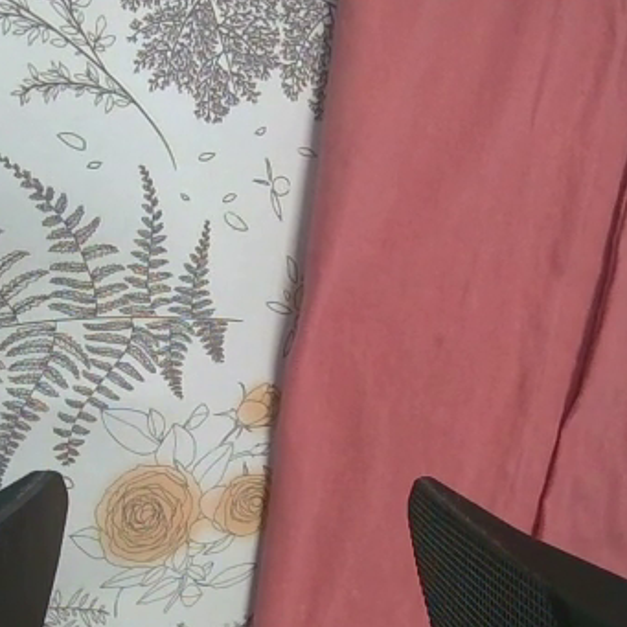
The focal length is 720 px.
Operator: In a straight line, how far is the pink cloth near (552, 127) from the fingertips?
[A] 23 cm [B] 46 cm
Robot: A
